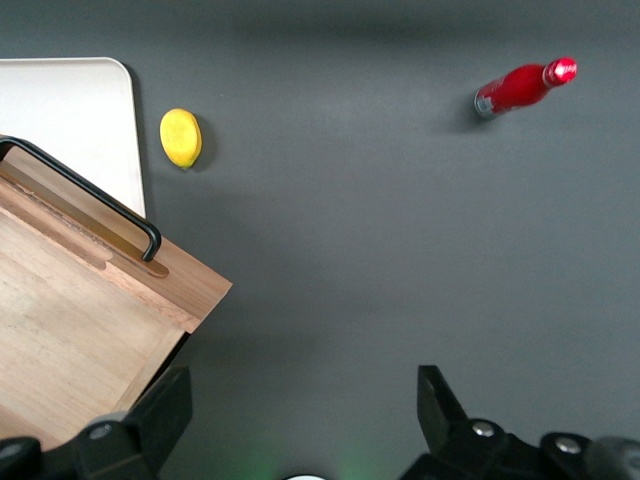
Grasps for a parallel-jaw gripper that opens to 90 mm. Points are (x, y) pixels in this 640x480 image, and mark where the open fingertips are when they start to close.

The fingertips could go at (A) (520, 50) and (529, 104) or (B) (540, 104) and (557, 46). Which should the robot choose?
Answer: B

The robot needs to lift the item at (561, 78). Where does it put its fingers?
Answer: [[539, 62], [550, 94]]

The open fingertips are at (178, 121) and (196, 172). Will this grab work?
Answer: No

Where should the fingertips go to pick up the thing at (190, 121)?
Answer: [[186, 109], [186, 169]]

